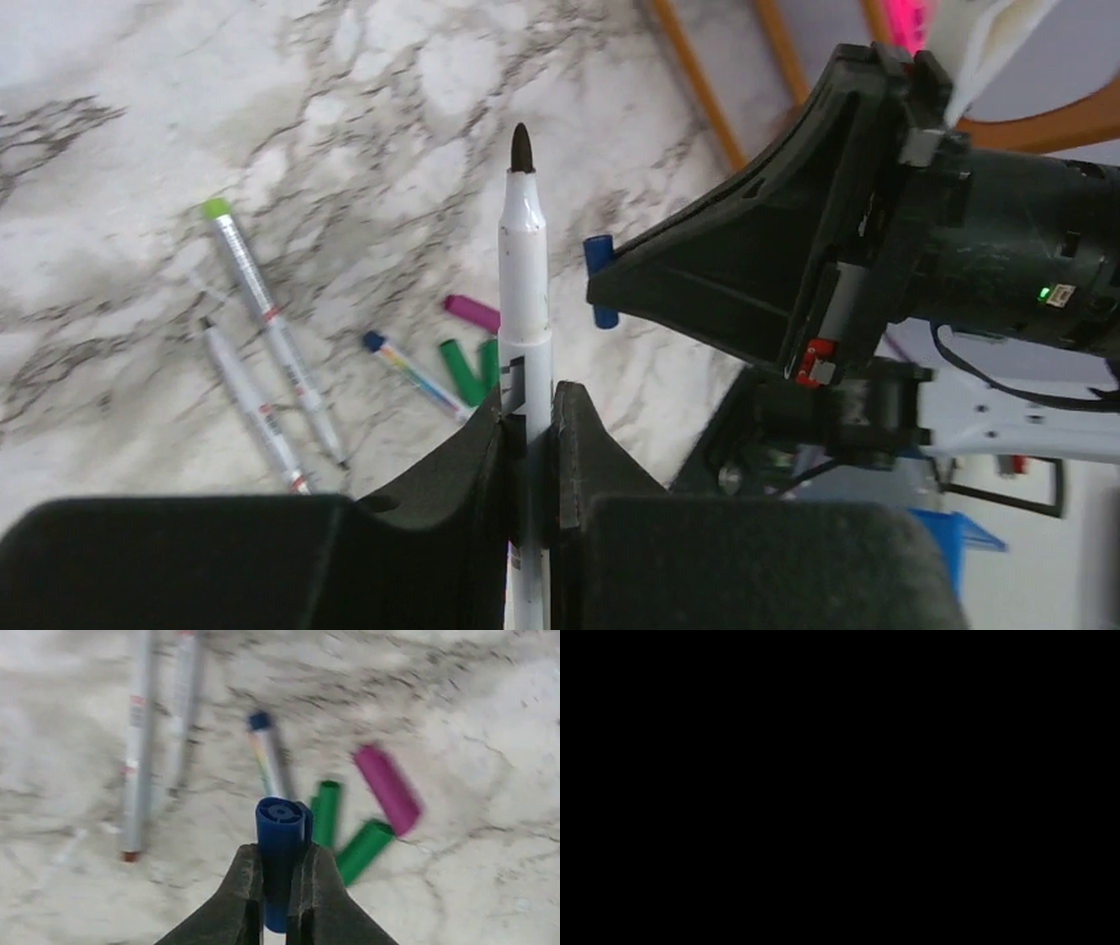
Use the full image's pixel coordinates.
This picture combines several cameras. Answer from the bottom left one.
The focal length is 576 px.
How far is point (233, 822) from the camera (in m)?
0.286
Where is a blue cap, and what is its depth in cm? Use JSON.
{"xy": [281, 836], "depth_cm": 13.4}
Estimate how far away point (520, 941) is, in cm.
26.0
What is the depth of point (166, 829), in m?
0.300
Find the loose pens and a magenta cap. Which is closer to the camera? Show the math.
Loose pens: at (137, 729), depth ≈ 27.7 cm
Magenta cap: at (388, 789), depth ≈ 24.7 cm
Compare the depths: 24.7 < 27.7
Answer: magenta cap
